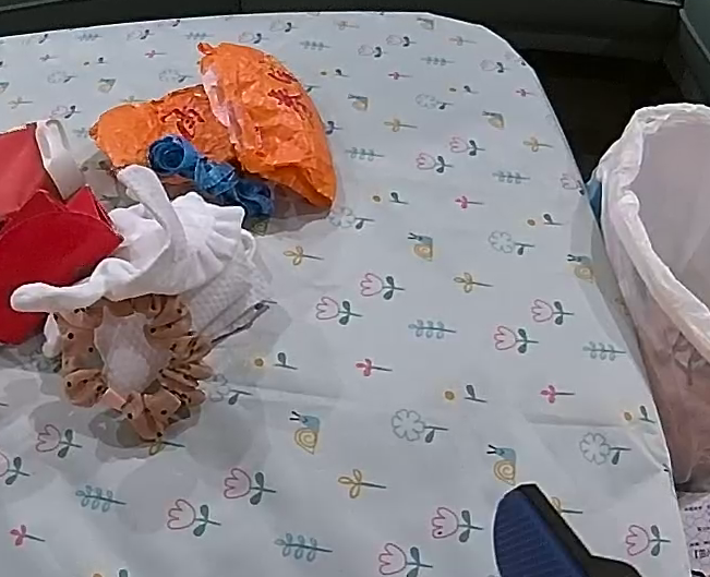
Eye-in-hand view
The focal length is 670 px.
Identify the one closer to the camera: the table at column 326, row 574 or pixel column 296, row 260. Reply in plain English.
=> Checking the table at column 326, row 574 against pixel column 296, row 260, the one with less depth is the table at column 326, row 574.
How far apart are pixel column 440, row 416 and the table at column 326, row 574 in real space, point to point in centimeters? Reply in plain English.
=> The Euclidean distance from pixel column 440, row 416 to the table at column 326, row 574 measures 9.7 centimetres.
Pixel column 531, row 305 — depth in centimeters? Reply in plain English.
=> The camera is separated from pixel column 531, row 305 by 37.6 centimetres.
